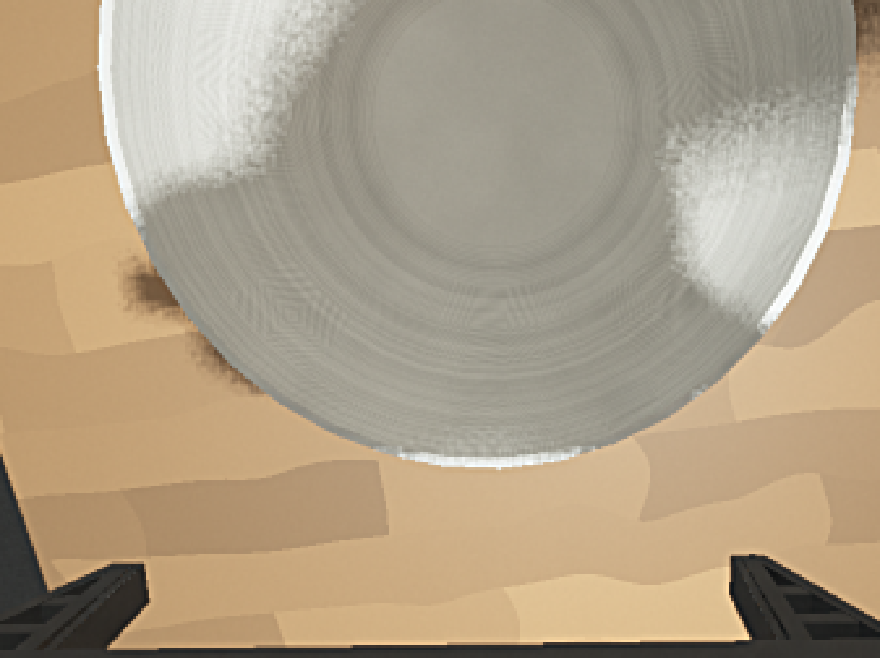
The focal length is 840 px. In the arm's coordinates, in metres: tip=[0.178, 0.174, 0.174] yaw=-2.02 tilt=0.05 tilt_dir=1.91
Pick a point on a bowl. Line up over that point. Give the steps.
Bowl: at (479, 66)
Going straight down, the gripper lands at: (497, 384)
Offset right in the picture ≈ -0.005 m
Offset up in the picture ≈ 0.098 m
Picture right, in the arm's axes = (cos(yaw), sin(yaw)) = (cos(-2.02), sin(-2.02)) = (-0.434, -0.901)
Picture up, in the arm's axes = (-sin(yaw), cos(yaw)) = (0.901, -0.434)
Move = offset right × picture right + offset up × picture up = -0.005 × (-0.434, -0.901) + 0.098 × (0.901, -0.434) = (0.090, -0.038) m
New position = tip + move = (0.178, 0.174) + (0.090, -0.038) = (0.268, 0.136) m
Length of the move = √(0.090² + (-0.038)²) = 0.098 m
Lined up before moving (within 0.02 m)? 0.098 ≥ 0.02, so no
